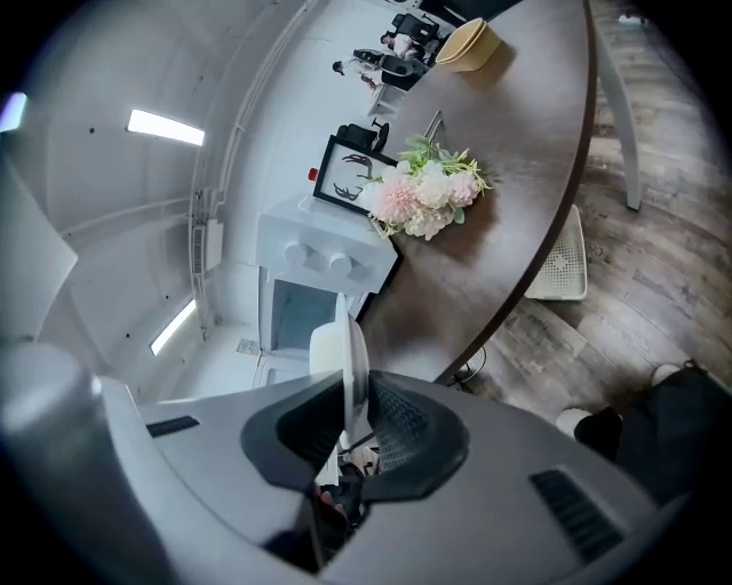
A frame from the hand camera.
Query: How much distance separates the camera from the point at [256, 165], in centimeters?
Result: Its depth is about 246.1 centimeters.
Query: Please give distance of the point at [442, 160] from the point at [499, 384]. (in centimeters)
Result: Somewhere around 97.5 centimeters.
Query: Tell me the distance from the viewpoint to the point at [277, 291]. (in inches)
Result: Its depth is about 14.5 inches.
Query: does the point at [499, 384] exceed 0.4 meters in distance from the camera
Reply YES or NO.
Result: YES.
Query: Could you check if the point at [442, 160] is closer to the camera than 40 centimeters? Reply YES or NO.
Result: YES.
